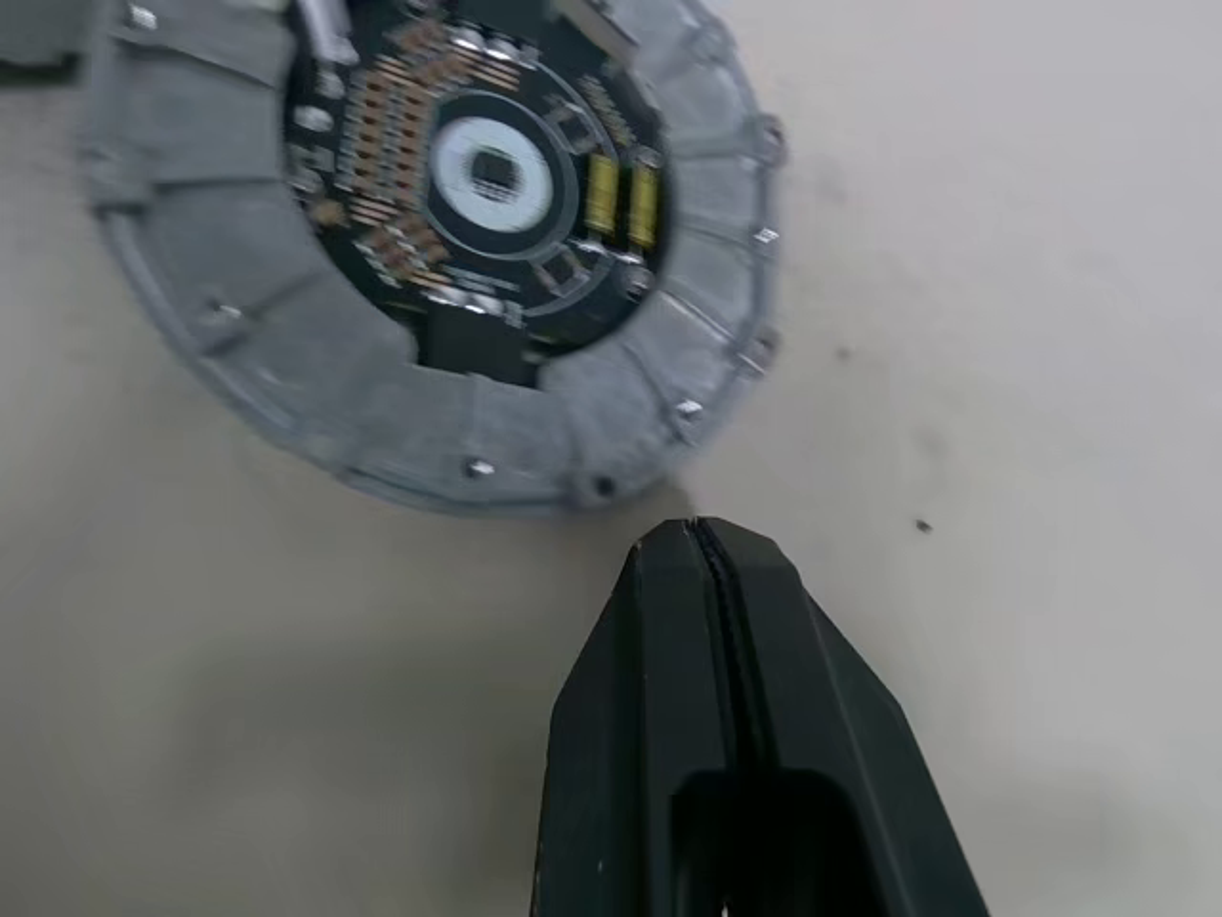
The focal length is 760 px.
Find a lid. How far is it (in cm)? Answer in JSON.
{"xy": [478, 411], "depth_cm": 8.7}
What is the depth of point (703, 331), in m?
0.103
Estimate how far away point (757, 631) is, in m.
0.066
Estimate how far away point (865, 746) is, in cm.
6.0
